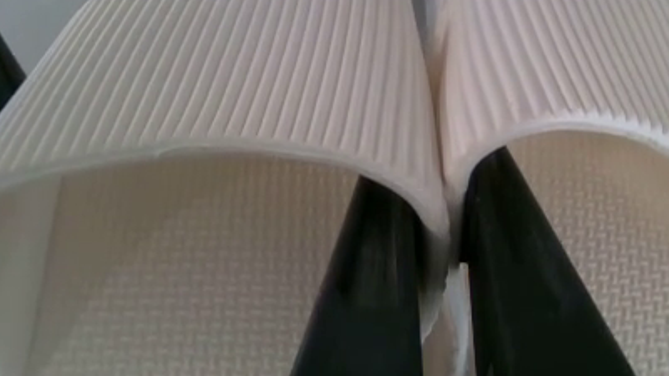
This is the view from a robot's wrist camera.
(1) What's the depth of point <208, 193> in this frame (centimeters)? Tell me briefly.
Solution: Point <208, 193> is at a depth of 13.3 centimeters.
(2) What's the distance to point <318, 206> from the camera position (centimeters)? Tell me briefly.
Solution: Seen from the camera, point <318, 206> lies at a depth of 13.4 centimeters.
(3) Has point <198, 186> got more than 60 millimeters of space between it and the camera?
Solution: Yes.
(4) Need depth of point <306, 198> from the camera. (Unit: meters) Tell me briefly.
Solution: Measured from the camera, point <306, 198> is 0.135 meters away.
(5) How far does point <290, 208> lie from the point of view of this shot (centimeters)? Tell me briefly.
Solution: Point <290, 208> appears at a camera distance of 13.3 centimeters.
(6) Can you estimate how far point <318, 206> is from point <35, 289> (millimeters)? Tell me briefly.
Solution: Point <35, 289> and point <318, 206> are 66 millimeters apart.
